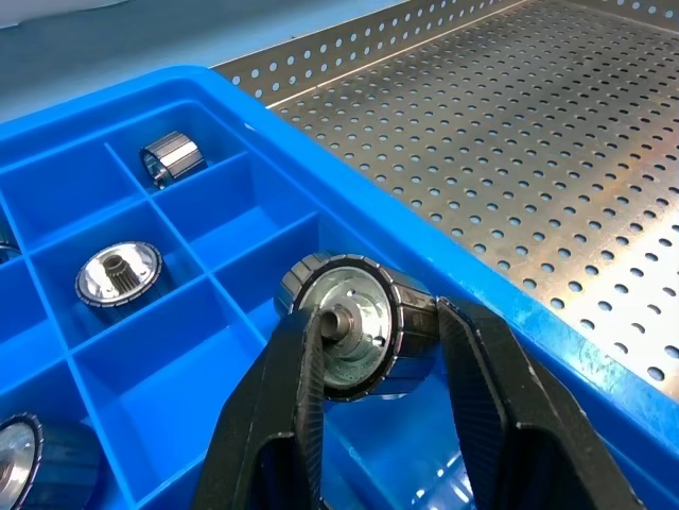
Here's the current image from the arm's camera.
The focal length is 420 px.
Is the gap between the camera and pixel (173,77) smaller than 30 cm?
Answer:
yes
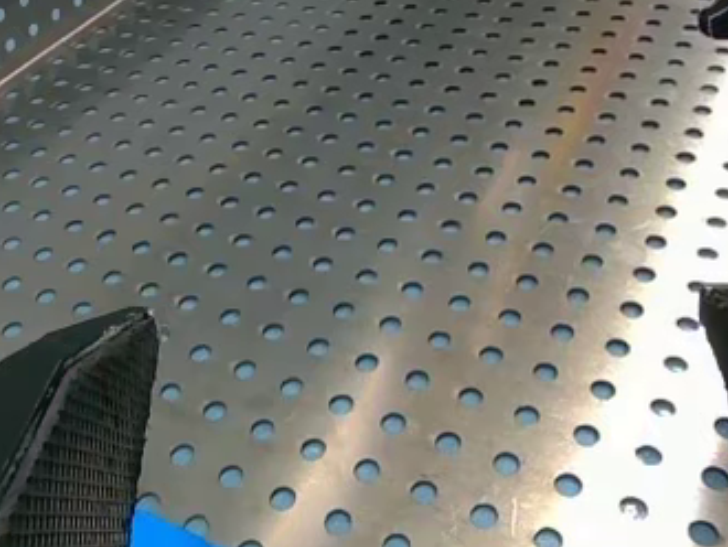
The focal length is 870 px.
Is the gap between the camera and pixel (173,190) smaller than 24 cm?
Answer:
no
